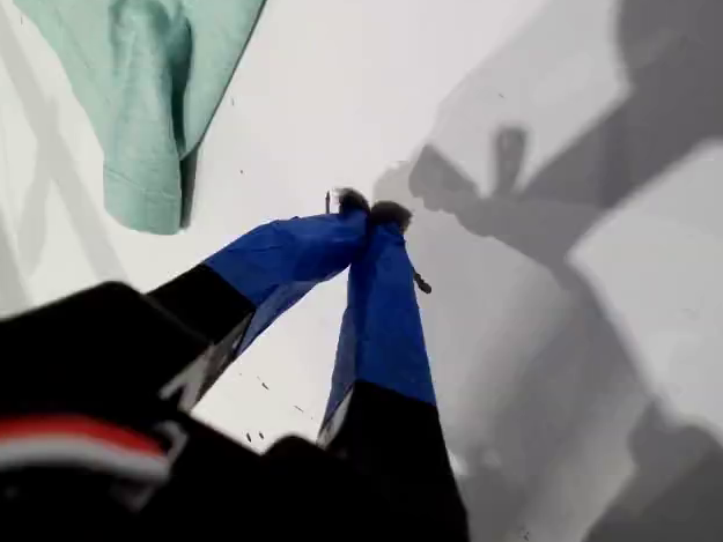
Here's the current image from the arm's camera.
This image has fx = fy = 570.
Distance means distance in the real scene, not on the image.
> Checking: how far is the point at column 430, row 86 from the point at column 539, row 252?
The distance is about 6 cm.
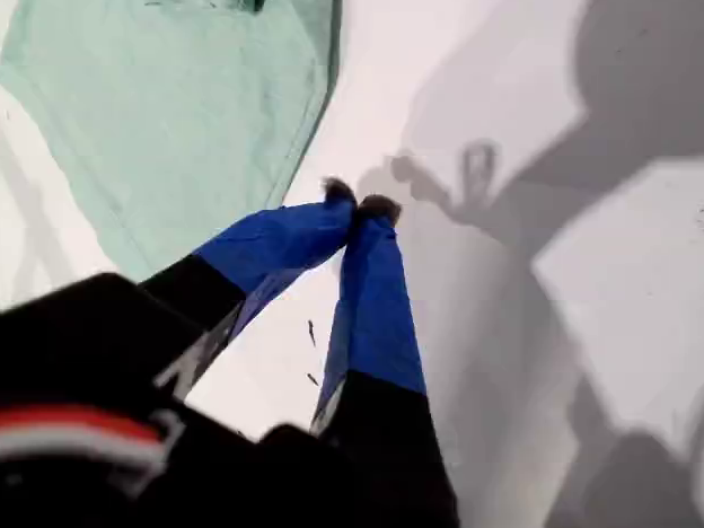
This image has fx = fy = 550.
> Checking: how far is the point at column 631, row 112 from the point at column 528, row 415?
The distance is about 9 cm.
